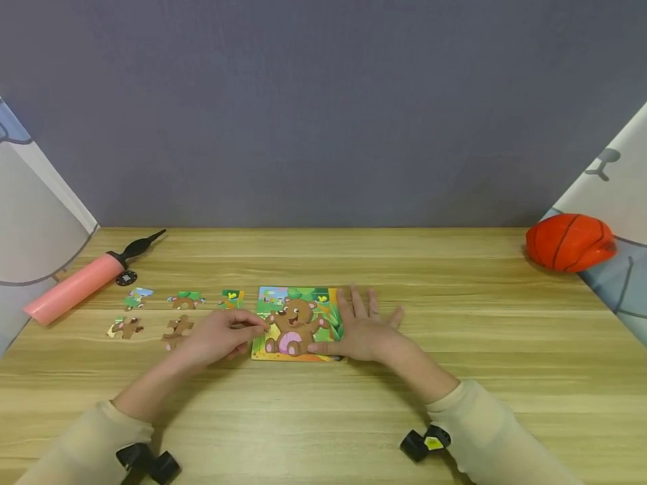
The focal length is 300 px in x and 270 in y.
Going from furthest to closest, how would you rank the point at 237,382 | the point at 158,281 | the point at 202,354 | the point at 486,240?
the point at 486,240
the point at 158,281
the point at 237,382
the point at 202,354

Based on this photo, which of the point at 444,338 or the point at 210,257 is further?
the point at 210,257

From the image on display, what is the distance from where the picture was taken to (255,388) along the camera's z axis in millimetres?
427

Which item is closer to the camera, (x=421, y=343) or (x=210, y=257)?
(x=421, y=343)

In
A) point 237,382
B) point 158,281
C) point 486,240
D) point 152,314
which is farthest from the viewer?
point 486,240

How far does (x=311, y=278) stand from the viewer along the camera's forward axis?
1.906ft

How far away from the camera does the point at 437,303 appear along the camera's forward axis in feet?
1.82

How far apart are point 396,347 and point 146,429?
1.039 ft

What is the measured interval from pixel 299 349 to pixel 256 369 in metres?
0.07

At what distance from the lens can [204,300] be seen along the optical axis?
524 millimetres

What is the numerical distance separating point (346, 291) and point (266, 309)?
0.490ft

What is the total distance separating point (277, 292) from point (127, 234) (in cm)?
38.0

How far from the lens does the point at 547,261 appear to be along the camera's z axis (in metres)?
0.61

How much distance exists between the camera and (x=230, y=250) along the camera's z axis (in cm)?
61.1

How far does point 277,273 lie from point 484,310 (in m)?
0.37

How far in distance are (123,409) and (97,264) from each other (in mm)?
322

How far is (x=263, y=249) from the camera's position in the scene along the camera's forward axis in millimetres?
619

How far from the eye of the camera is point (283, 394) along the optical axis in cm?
42.5

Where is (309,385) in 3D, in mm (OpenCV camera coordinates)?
(-21, 228, 437)

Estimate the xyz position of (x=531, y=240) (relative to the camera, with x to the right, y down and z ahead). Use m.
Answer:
(0.394, -0.005, 0.631)

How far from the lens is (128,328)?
47.2 centimetres

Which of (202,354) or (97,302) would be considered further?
(97,302)

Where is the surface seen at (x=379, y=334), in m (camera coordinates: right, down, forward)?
(0.076, 0.143, 0.436)
